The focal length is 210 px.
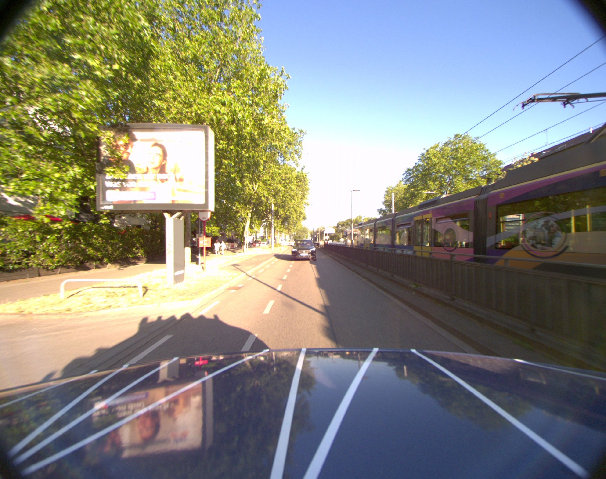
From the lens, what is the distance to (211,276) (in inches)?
365

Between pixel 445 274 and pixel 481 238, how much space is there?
11.7 ft

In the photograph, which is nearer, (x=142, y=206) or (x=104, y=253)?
(x=142, y=206)

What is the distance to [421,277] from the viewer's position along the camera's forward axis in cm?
520

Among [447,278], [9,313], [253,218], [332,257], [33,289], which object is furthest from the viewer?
[253,218]

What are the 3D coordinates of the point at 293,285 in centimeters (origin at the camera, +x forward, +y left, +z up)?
(791, 42, -161)

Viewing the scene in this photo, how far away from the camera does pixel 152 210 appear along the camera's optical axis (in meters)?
6.84

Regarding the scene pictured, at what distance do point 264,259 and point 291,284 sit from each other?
1054 cm

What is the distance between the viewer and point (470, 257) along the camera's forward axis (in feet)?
23.3

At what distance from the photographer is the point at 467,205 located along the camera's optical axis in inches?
283

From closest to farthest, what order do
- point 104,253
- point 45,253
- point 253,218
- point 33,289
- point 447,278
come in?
1. point 447,278
2. point 33,289
3. point 45,253
4. point 104,253
5. point 253,218

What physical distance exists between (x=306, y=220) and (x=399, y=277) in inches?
1861

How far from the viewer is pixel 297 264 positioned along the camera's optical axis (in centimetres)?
1428

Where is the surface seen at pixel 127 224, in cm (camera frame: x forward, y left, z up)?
(2208, 1839, 180)

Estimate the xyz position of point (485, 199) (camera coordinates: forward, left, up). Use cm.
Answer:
(640, -546, 126)

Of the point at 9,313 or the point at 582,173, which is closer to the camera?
the point at 582,173

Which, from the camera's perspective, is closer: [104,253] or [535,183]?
[535,183]

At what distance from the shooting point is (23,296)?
636 centimetres

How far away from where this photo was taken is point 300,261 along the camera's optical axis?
16.8m

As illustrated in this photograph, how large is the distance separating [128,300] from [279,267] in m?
8.24

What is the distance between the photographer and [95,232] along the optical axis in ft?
35.4

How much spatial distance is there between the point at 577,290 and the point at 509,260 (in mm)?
1484

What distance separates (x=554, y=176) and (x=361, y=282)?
5.66 meters
